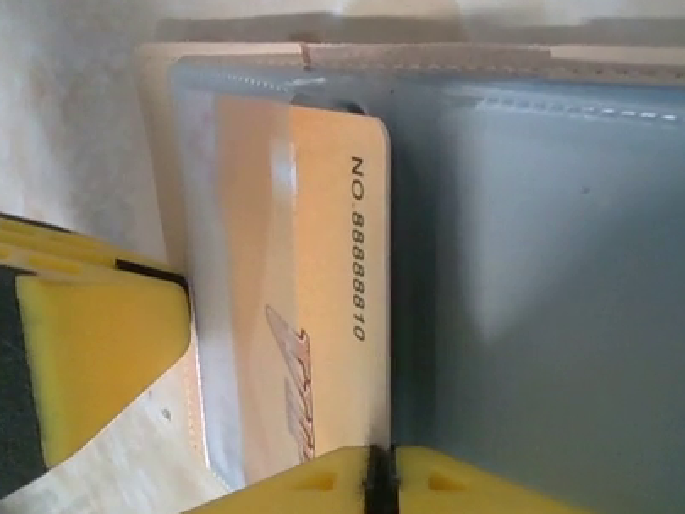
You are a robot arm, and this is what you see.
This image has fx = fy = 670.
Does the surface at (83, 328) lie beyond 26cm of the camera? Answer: No
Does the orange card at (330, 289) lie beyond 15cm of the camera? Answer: No
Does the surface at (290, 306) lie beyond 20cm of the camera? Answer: No
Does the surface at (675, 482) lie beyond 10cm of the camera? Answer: No
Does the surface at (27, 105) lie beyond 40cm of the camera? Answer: No
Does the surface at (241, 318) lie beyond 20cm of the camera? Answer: No
